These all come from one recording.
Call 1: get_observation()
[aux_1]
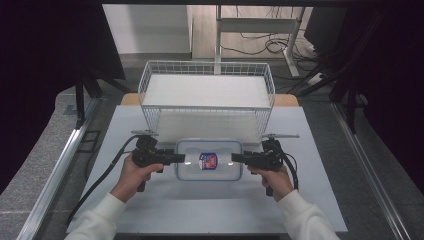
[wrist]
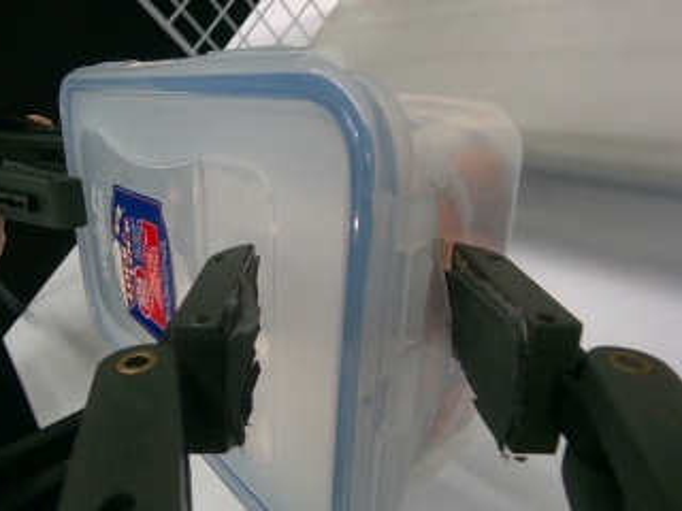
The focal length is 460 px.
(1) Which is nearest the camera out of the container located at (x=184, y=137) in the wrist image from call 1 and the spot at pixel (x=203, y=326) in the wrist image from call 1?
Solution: the spot at pixel (x=203, y=326) in the wrist image from call 1
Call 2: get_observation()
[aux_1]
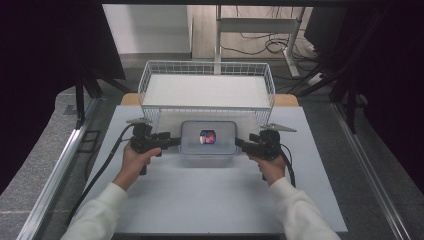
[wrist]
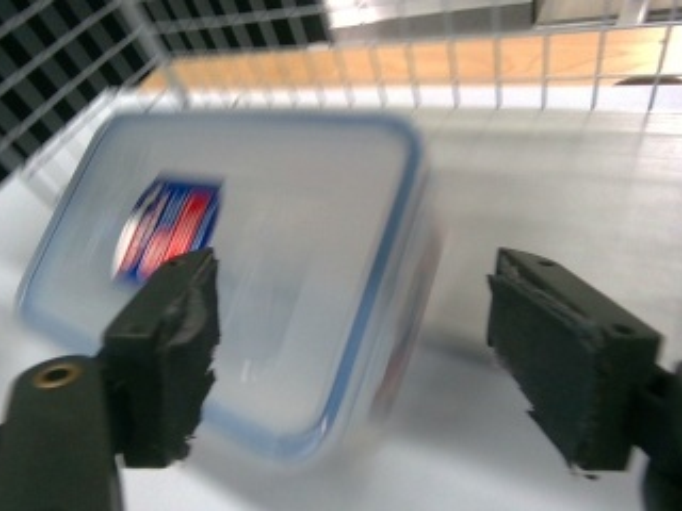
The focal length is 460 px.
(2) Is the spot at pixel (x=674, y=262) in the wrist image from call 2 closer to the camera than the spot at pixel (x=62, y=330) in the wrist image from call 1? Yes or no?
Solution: yes
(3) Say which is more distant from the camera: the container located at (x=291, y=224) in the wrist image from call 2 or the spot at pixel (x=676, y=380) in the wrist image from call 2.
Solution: the container located at (x=291, y=224) in the wrist image from call 2
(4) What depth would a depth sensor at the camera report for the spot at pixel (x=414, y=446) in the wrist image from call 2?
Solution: approx. 18.4 centimetres
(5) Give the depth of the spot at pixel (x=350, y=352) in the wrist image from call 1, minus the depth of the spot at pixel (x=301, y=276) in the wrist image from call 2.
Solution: -7.0 centimetres
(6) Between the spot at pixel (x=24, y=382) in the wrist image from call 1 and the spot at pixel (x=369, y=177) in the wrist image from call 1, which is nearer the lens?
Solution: the spot at pixel (x=369, y=177) in the wrist image from call 1
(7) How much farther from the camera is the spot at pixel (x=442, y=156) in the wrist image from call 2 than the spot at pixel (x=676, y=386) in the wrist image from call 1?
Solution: 20.4 centimetres
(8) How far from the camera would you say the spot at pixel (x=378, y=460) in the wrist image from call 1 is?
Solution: approx. 9.4 centimetres
